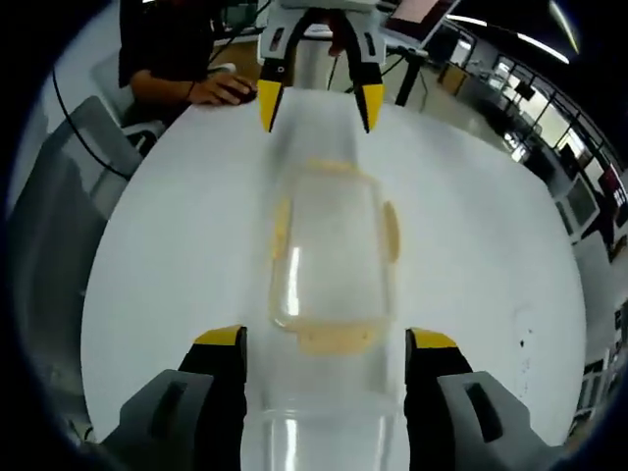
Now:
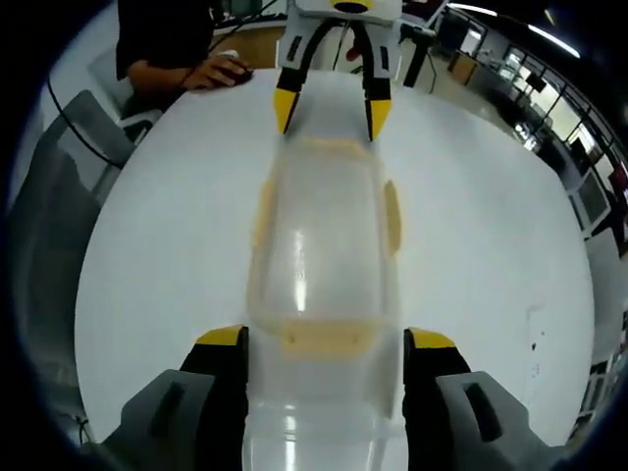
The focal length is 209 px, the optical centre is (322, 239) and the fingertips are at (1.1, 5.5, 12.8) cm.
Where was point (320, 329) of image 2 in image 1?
[330, 328]
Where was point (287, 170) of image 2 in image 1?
[295, 188]
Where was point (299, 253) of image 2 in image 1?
[306, 259]
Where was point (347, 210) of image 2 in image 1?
[350, 221]
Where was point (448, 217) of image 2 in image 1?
[440, 228]
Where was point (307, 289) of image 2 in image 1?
[315, 292]
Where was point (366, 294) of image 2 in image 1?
[369, 297]
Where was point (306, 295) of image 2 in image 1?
[315, 297]
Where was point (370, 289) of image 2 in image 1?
[373, 292]
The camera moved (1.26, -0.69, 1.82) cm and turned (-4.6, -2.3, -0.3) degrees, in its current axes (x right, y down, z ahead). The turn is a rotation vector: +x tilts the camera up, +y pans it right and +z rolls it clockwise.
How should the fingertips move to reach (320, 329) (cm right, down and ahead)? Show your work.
Same point in image 1: (330, 328)
Lens distortion: small
Corrected for the turn = (330, 328) rotated by (4.6, 2.3, 0.3) degrees = (338, 309)
Shift in y = 309 - 329 = -20 px
Pixels from centre = 309 - 239 = 70 px
Depth = (focal length · move down - pixels from centre · move ahead) / shift = (209 · (-0.69) - 70 · 1.82) / (-20) = (-144.21 - 127.4) / (-20) = -271.61 / (-20) = 13.6 cm
Right of the camera ≈ -0.2 cm
Down from the camera ≈ 6.3 cm
From the fingertips = (right, down, depth) - fingertips = (-0.2, 6.3, 13.6) - (1.1, 5.5, 12.8) = (-1.3, 0.8, 0.8) cm
Between the fingers? maybe
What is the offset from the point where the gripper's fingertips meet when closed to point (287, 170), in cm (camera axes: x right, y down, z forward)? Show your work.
Same point in image 1: (295, 188)
Lens distortion: too large to triangulate
Depth by eye ≈ 19.3 cm
Right of the camera ≈ -3.5 cm
Down from the camera ≈ -6.7 cm
From the fingertips = (right, down, depth) - fingertips = (-3.5, -6.7, 19.3) - (1.1, 5.5, 12.8) = (-4.6, -12.2, 6.5) cm
Between the fingers? no
